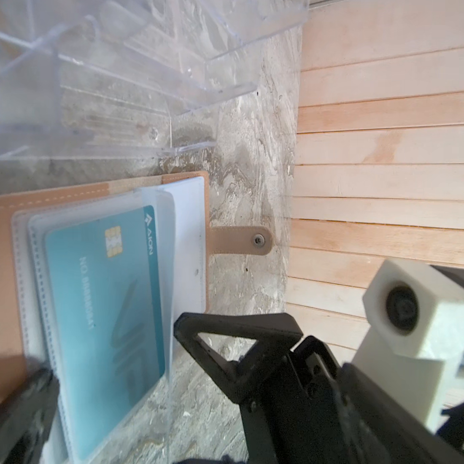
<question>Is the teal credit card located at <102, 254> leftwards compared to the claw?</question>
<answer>yes</answer>
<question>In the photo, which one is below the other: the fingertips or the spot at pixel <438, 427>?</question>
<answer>the spot at pixel <438, 427></answer>
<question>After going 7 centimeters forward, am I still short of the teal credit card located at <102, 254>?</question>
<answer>no</answer>
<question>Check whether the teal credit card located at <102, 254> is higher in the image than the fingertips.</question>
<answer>yes</answer>
